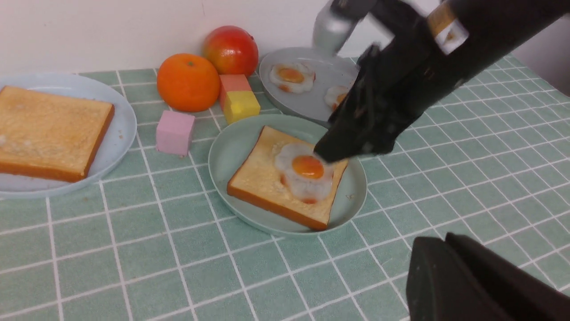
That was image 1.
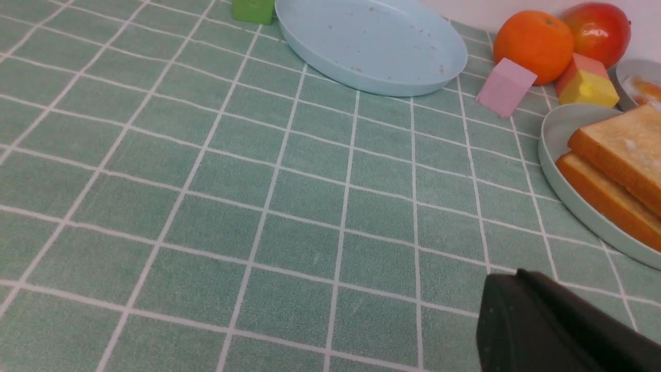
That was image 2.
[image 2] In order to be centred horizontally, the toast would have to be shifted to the left.
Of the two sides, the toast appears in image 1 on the left.
